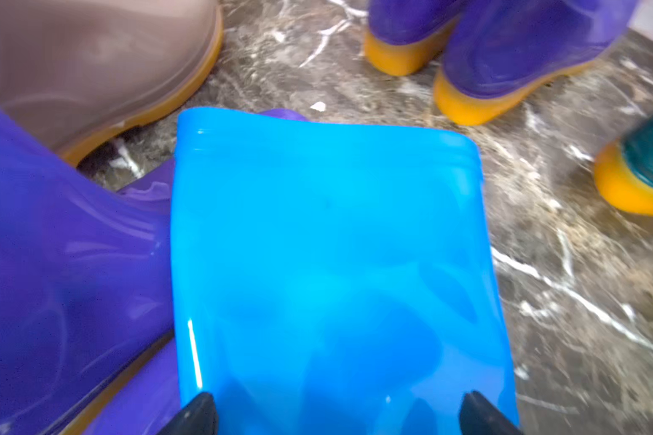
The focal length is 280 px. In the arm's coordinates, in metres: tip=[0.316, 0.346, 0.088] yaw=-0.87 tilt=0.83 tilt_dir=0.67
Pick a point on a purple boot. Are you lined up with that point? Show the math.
Purple boot: at (20, 276)
Where the gripper would land if it went straight down: (335, 404)
Gap right in the picture ≈ -0.091 m
Gap up in the picture ≈ 0.033 m
Picture right, in the arm's axes = (cos(yaw), sin(yaw)) = (cos(-0.87), sin(-0.87)) = (0.645, -0.764)
Picture up, in the arm's axes = (-sin(yaw), cos(yaw)) = (0.764, 0.645)
Move = gap right × picture right + gap up × picture up = -0.091 × (0.645, -0.764) + 0.033 × (0.764, 0.645) = (-0.033, 0.091) m
New position = tip + move = (0.316, 0.346) + (-0.033, 0.091) = (0.283, 0.437) m
Length of the move = √((-0.033)² + 0.091²) = 0.097 m
Lined up (within 0.02 m)? 0.097 ≥ 0.02, so no
